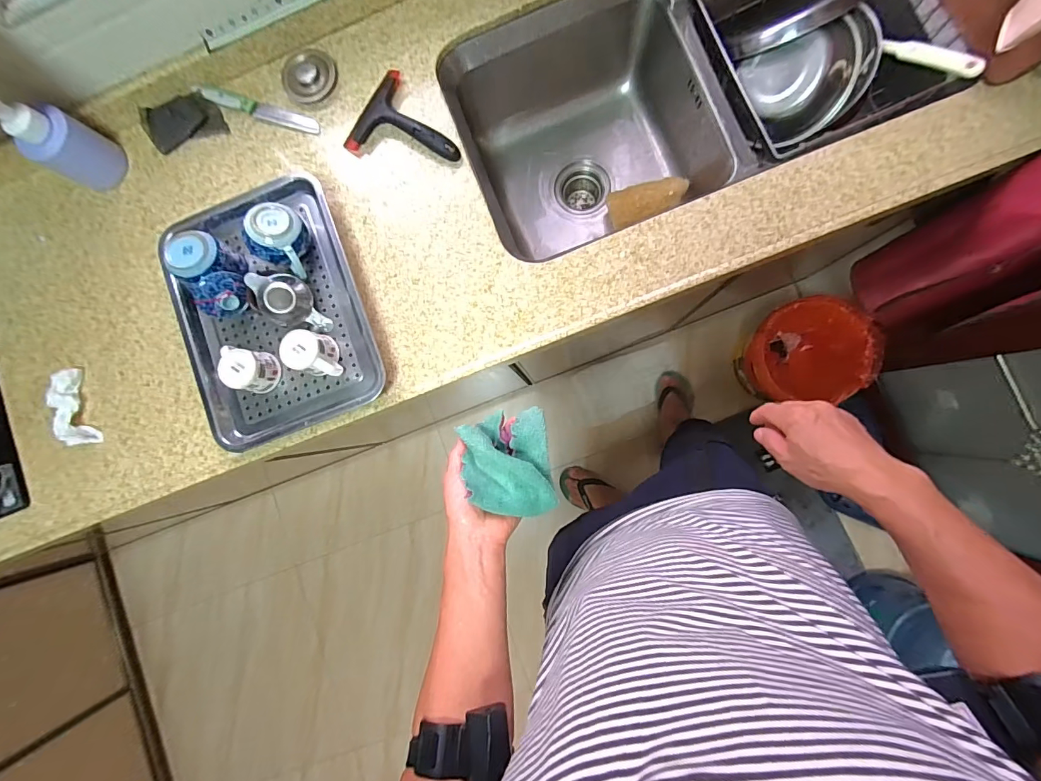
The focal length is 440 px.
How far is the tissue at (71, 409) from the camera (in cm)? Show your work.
Edge pixels: (58, 370), (81, 445)
True size ≈ 12.0 cm
Apparent size = √((81 - 58)² + (445 - 370)²) = 78 px
Distance = focal length × true size / apparent size = 440 × 12.0 / 78 = 67.7 cm
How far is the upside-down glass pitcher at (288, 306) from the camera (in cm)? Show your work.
Edge pixels: (244, 276), (332, 328)
True size ≈ 14.4 cm
Apparent size = √((332 - 244)² + (328 - 276)²) = 102 px
Distance = focal length × true size / apparent size = 440 × 14.4 / 102 = 62.1 cm
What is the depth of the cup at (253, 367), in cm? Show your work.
Edge pixels: (216, 365), (282, 376)
True size ≈ 9.2 cm
Apparent size = √((282 - 216)² + (376 - 365)²) = 67 px
Distance = focal length × true size / apparent size = 440 × 9.2 / 67 = 60.4 cm
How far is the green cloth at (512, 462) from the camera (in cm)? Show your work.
Edge pixels: (501, 411), (517, 518)
True size ≈ 11.8 cm
Apparent size = √((517 - 501)² + (518 - 411)²) = 108 px
Distance = focal length × true size / apparent size = 440 × 11.8 / 108 = 48.1 cm
